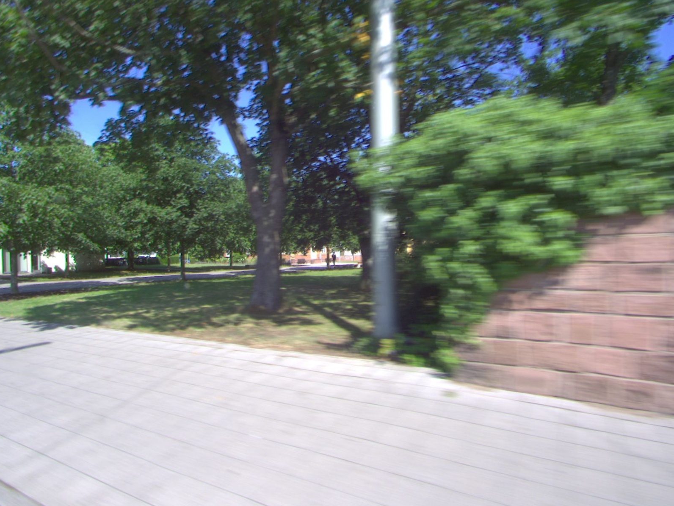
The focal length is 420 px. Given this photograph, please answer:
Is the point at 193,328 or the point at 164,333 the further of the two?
the point at 193,328

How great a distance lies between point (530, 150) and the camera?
11.6ft

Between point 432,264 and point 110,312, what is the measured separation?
8917mm

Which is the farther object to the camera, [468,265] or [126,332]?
[126,332]

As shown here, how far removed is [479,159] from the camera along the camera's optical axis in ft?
11.7

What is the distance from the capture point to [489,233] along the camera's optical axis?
3682 millimetres

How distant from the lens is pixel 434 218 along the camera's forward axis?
394 centimetres

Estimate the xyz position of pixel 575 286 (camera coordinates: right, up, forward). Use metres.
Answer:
(1.99, -0.27, 3.57)

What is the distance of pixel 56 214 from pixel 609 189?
17550mm

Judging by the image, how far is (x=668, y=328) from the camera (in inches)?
129

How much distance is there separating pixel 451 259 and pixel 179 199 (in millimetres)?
19754

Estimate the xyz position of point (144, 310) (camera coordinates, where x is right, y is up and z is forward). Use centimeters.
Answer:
(-482, -137, 1011)

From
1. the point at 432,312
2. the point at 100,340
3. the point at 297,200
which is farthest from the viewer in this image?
the point at 297,200

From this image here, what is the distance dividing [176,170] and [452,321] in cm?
1968

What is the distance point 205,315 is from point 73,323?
2.69 m

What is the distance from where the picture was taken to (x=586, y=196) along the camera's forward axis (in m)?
3.52

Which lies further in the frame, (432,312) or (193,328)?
(193,328)

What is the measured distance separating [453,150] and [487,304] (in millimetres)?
1384

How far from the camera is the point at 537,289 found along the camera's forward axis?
12.2ft

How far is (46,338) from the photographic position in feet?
22.3

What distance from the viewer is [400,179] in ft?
12.7

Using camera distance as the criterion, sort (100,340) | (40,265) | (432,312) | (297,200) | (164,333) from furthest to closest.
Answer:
(40,265) → (297,200) → (164,333) → (100,340) → (432,312)

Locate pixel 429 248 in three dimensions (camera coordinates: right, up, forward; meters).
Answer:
(0.86, 0.04, 3.97)
